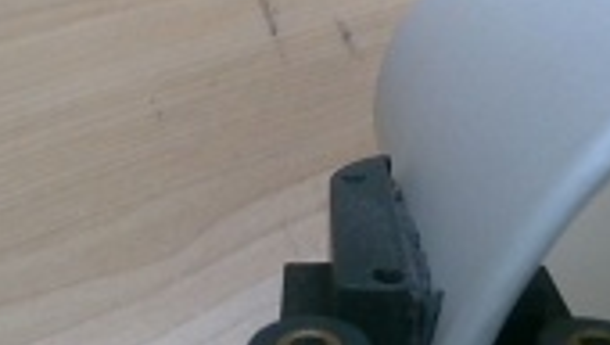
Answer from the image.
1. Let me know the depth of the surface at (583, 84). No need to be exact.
Roughly 8 cm.
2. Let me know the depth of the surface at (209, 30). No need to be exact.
Roughly 26 cm.
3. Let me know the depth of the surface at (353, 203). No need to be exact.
Roughly 10 cm.
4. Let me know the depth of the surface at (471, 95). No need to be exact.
Roughly 10 cm.
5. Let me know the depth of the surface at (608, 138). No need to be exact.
Roughly 7 cm.
